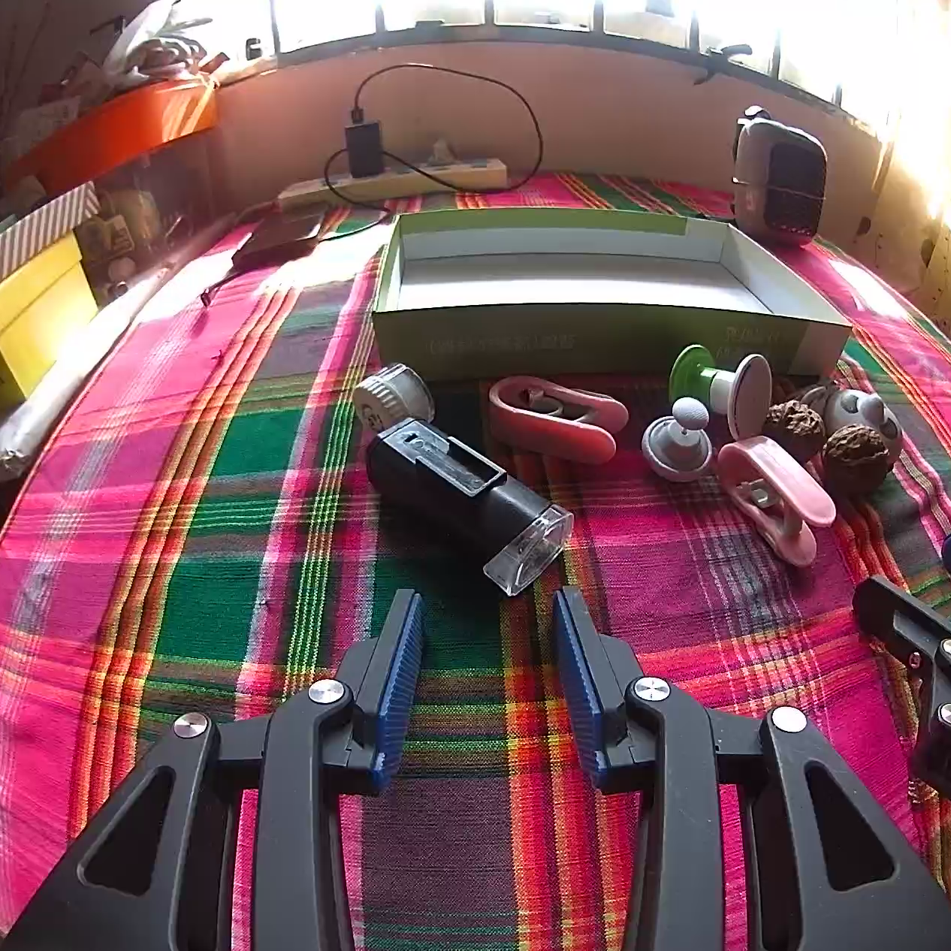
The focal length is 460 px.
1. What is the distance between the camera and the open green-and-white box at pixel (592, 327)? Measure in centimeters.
18.1 centimeters
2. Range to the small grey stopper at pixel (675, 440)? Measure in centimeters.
14.6 centimeters
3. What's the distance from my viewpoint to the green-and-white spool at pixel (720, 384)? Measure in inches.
5.9 inches
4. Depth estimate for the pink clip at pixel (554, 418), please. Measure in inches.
6.1 inches
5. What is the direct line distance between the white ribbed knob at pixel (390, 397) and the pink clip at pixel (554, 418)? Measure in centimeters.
5.6 centimeters
